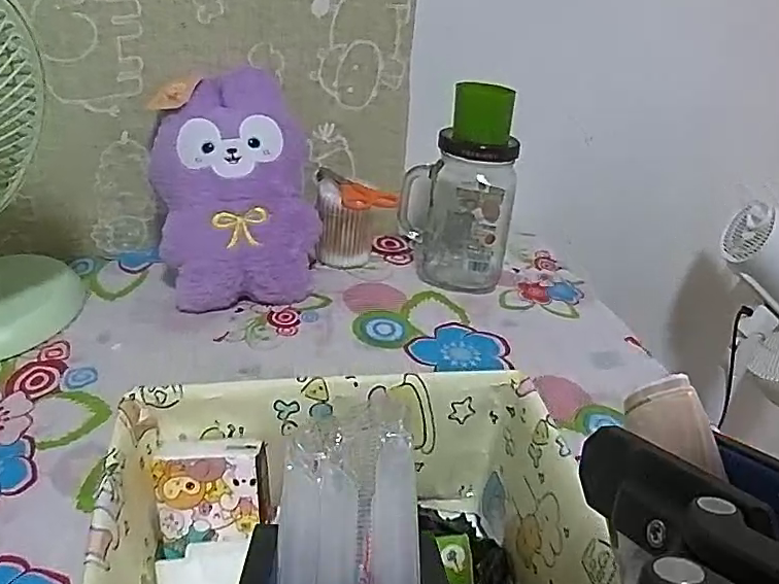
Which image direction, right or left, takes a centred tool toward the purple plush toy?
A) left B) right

A)

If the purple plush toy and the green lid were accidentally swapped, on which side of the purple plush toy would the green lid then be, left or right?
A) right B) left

B)

